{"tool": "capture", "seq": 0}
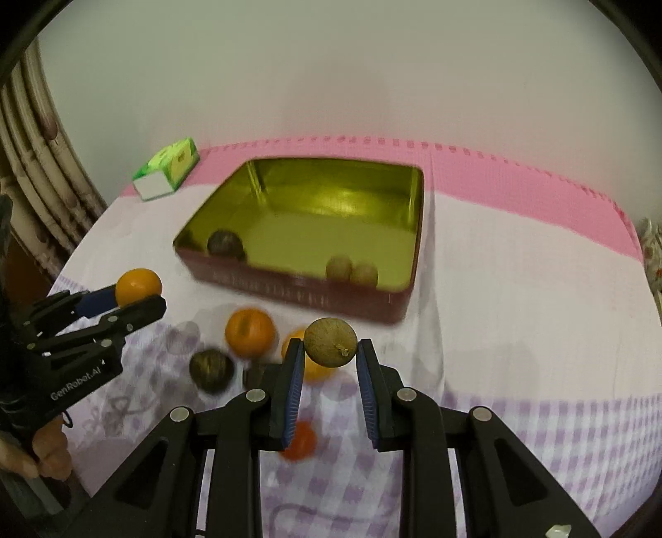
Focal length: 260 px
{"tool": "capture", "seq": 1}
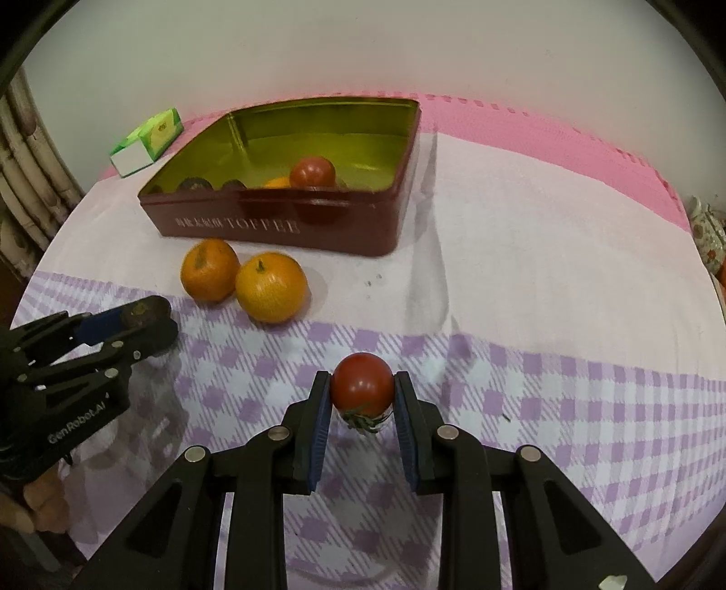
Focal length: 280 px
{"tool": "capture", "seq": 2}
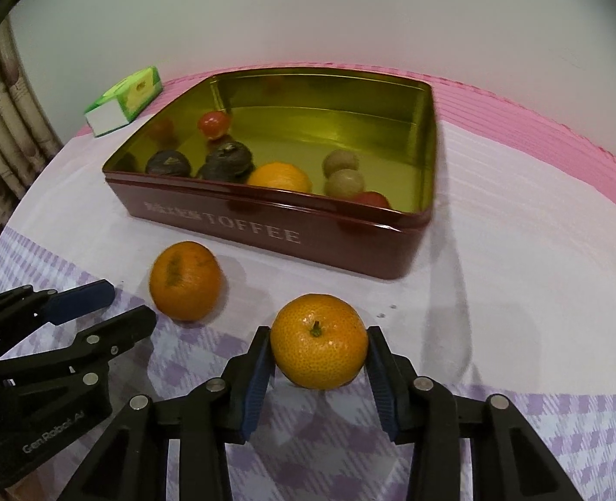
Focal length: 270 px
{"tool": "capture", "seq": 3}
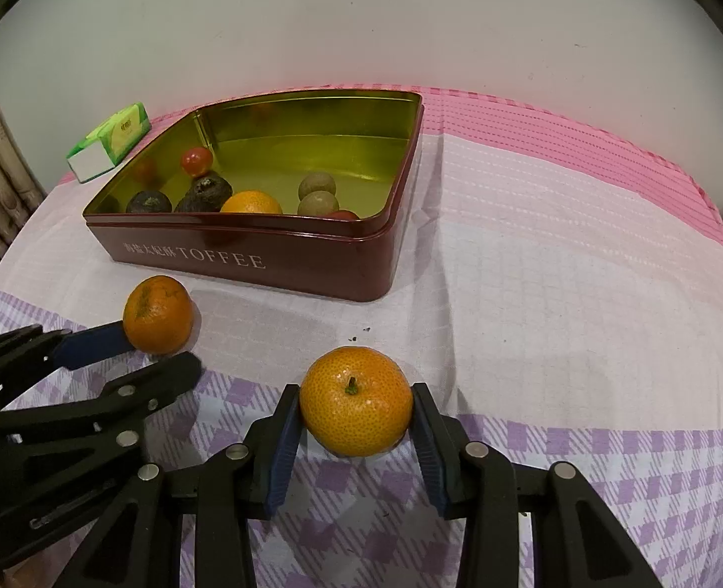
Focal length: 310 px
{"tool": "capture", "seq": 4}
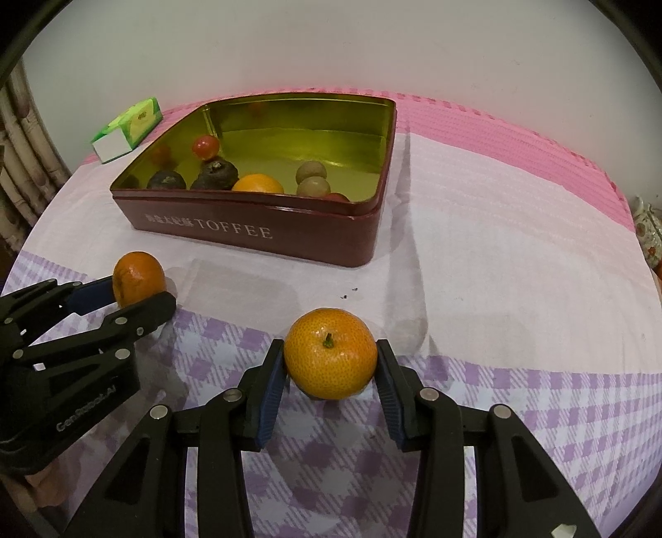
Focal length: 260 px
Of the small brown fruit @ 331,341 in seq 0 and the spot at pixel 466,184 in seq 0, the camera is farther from the spot at pixel 466,184 in seq 0.
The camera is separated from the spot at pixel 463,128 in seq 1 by 278 mm.
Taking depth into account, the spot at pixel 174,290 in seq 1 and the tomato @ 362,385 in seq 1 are 171 mm apart.
